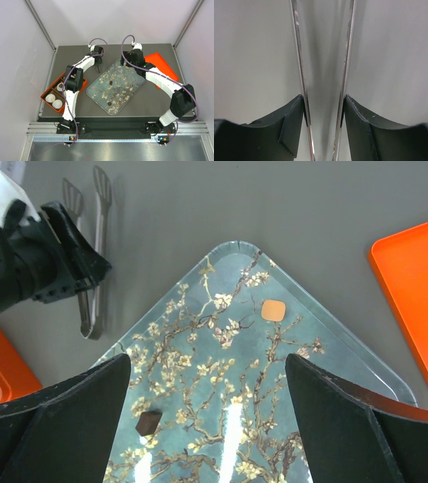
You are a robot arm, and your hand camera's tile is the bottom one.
- Ignore everything else; how wide is the caramel square chocolate seen at (274, 311)?
A) 2 inches
B) 1 inch
- B) 1 inch
- I need the actual distance from the caramel square chocolate seen at (274, 311) to the orange lid seen at (405, 275), not the on-screen one.
A) 29 inches
B) 13 inches
C) 6 inches
- C) 6 inches
- What's the depth of the blossom-patterned tray seen at (348, 355) in this frame?
A) 12 inches
B) 43 inches
C) 23 inches
- A) 12 inches
